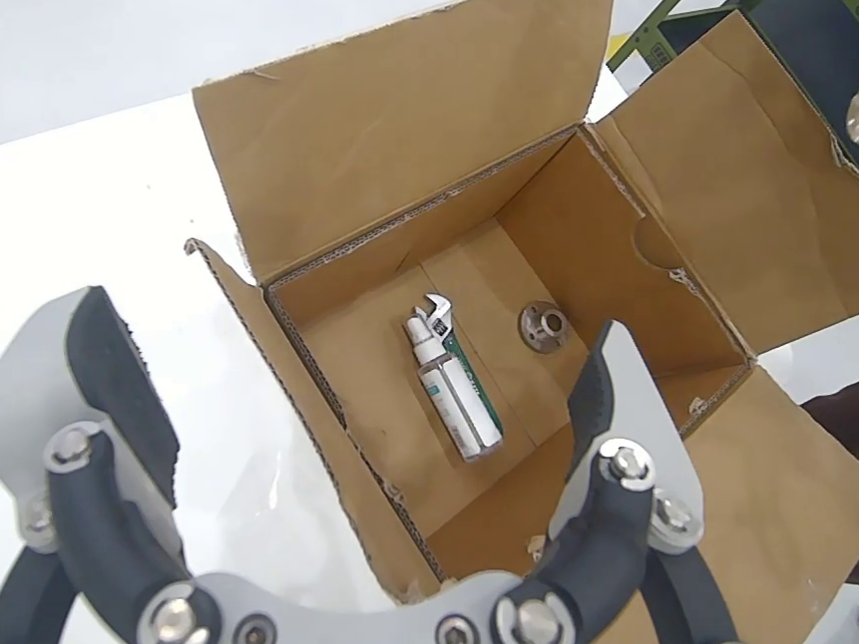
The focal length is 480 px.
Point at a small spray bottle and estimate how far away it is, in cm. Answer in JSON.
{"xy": [443, 376], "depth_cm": 43.2}
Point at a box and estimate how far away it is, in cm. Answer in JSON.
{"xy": [403, 161], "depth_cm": 30.1}
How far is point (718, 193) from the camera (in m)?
0.35
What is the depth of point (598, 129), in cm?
39.3
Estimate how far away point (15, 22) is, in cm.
114.5
